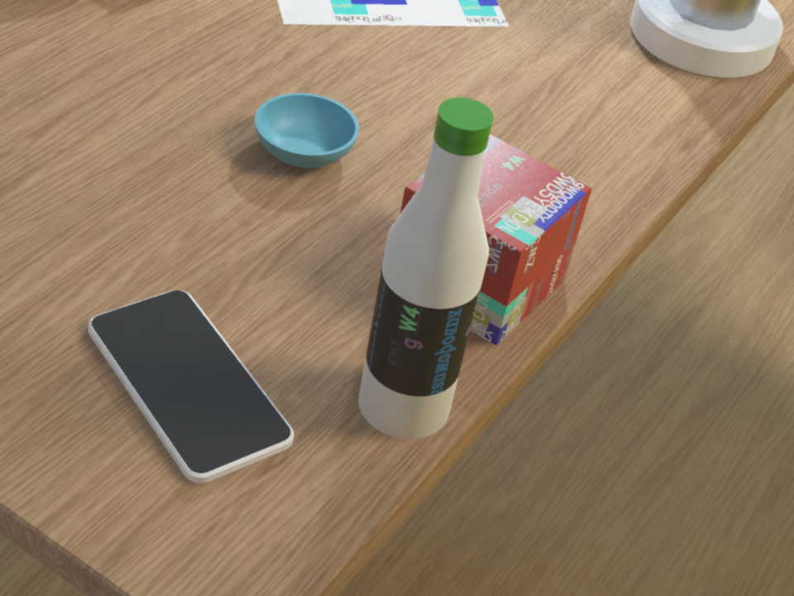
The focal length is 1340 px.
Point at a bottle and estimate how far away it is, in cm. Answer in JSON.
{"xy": [429, 282], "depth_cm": 75.9}
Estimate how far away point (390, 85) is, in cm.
113.8
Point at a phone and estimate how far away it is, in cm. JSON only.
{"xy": [190, 386], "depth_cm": 84.6}
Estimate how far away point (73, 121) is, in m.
1.041
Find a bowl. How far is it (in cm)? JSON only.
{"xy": [306, 129], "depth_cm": 106.7}
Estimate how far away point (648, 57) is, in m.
1.231
